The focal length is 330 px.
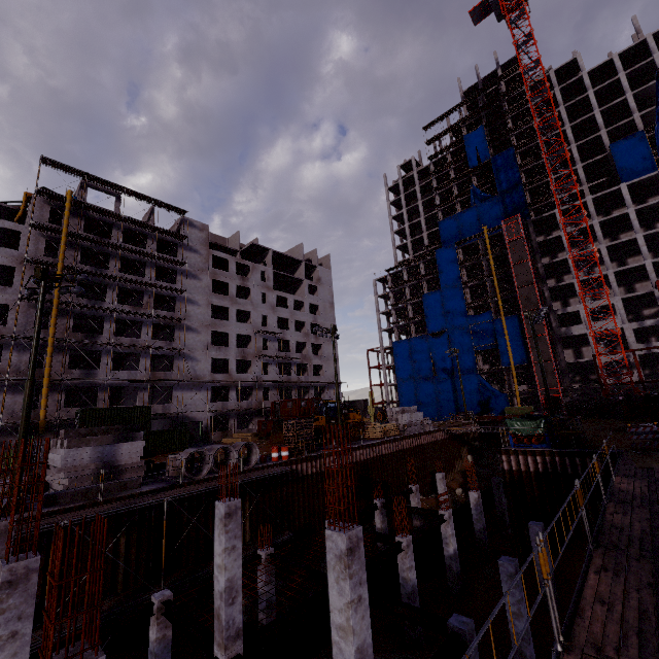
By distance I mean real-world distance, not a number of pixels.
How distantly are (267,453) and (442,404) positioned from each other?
40674mm

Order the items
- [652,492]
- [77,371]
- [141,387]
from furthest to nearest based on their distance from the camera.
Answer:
[141,387]
[77,371]
[652,492]

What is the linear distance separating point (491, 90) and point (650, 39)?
26092mm

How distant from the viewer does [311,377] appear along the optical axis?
60.2 meters

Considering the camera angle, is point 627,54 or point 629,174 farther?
point 627,54

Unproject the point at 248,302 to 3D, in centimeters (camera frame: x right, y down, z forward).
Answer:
(-1315, -444, 5359)

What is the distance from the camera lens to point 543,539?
507cm

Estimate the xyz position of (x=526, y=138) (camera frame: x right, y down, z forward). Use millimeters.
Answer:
(38300, -37100, 64000)

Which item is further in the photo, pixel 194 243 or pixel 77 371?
pixel 194 243

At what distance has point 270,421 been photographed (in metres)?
45.8

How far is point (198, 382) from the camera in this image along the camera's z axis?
4441 cm

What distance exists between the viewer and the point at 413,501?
27031mm

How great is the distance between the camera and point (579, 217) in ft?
139

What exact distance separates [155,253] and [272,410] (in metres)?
26.9

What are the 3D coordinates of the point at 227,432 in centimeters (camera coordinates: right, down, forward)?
(-1434, 1449, 4612)

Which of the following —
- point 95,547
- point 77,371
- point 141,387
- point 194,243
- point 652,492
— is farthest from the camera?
point 194,243

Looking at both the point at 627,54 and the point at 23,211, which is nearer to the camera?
the point at 23,211

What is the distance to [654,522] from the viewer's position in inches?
334

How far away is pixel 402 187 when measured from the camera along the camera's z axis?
78.6 metres

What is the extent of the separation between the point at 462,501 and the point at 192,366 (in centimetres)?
3651

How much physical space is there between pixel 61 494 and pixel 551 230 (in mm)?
69736

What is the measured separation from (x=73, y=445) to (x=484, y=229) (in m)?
62.1

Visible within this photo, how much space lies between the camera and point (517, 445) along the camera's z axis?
22141 mm
